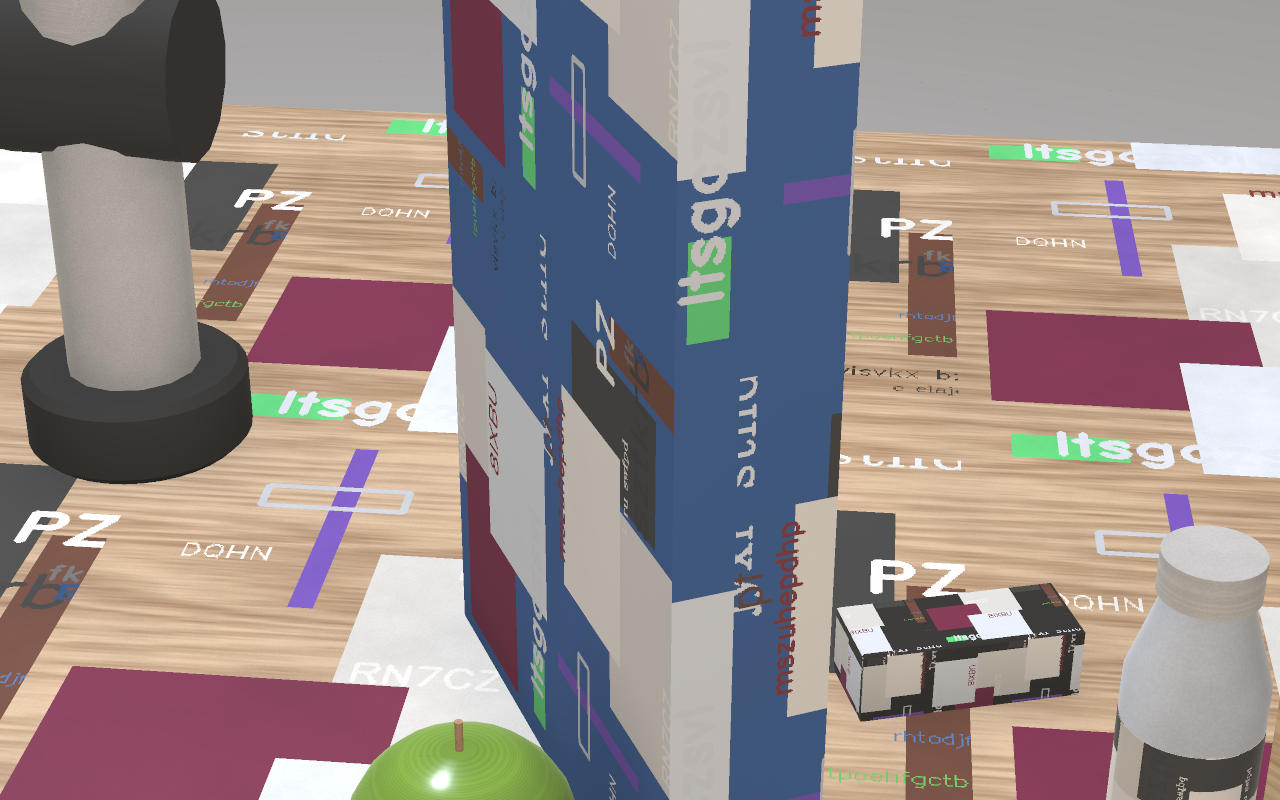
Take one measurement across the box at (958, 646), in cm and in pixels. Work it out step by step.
True size: about 4.1 cm
Edge pixels: (952, 594), (966, 708)
Apparent size = sqrt((966 - 952)^2 + (708 - 594)^2) = 115 px
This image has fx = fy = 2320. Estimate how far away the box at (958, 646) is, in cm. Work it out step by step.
Depth = focal length * true size / apparent size = 2320 * 4.1 / 115 = 82.7 cm
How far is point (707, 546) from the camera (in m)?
0.634
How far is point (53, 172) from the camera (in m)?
0.914
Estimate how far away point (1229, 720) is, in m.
0.651
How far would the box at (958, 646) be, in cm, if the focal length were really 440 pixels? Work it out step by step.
Depth = focal length * true size / apparent size = 440 * 4.1 / 115 = 15.7 cm
